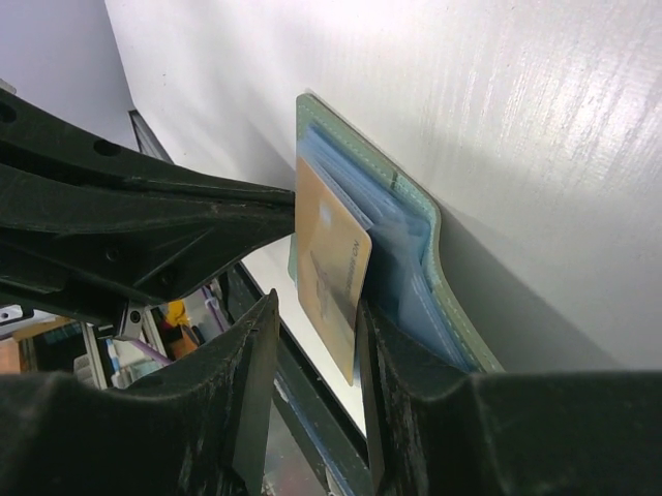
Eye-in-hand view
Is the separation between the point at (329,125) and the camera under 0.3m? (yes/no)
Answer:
Yes.
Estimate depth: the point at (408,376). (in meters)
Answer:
Around 0.075m.
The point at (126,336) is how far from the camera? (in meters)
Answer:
Around 0.187m.
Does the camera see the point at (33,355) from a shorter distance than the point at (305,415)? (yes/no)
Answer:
No.
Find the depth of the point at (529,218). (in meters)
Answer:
Around 0.089m.
